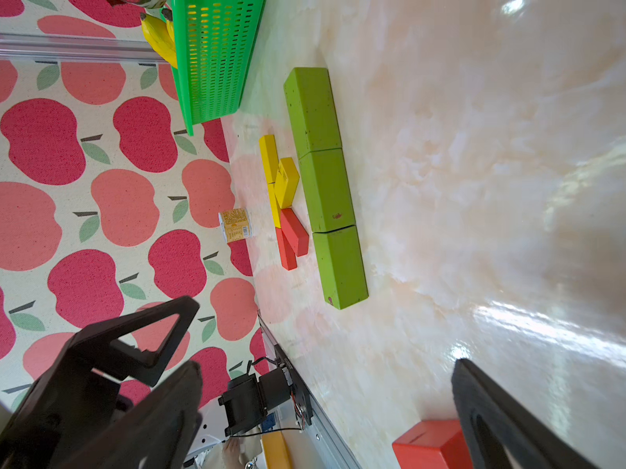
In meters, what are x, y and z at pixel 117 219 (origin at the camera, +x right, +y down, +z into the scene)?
(-0.502, -0.038, 0.697)

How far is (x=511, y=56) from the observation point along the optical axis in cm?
9.8

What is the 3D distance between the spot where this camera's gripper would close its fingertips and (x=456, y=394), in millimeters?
47

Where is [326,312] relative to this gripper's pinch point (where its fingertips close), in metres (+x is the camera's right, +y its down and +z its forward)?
(0.014, 0.039, 0.224)

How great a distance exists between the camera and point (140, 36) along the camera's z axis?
2.180 ft

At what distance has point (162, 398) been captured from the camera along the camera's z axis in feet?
0.255

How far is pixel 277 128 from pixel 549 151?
297mm

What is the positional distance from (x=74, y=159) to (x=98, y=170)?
4.9 centimetres

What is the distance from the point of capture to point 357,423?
30.8 cm

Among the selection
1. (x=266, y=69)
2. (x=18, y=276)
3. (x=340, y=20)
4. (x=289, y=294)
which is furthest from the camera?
(x=18, y=276)

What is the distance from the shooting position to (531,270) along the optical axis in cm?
10.9

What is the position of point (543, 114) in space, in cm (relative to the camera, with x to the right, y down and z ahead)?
(8.6, -4.2, 9.3)

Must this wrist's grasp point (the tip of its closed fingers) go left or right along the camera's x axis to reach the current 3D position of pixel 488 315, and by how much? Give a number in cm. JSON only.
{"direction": "right", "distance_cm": 8.5}

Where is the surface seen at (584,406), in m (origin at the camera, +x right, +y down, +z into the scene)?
(0.108, 0.064, 0.102)

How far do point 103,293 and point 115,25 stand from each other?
2.010 ft

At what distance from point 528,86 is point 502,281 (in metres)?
0.078

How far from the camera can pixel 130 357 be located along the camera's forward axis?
0.194m

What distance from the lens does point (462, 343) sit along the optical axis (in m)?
0.149

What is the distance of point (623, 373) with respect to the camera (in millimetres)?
90

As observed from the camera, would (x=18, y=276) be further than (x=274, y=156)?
Yes

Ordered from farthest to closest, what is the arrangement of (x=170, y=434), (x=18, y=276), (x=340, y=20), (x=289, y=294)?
(x=18, y=276) > (x=289, y=294) > (x=340, y=20) > (x=170, y=434)

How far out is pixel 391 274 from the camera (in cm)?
19.4

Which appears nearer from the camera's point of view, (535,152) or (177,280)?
(535,152)

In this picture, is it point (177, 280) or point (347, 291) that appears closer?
point (347, 291)

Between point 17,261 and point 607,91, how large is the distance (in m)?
0.958

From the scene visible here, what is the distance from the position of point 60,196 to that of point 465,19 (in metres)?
0.862

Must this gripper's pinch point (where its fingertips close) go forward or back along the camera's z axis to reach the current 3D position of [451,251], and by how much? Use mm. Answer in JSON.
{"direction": "forward", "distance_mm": 46}
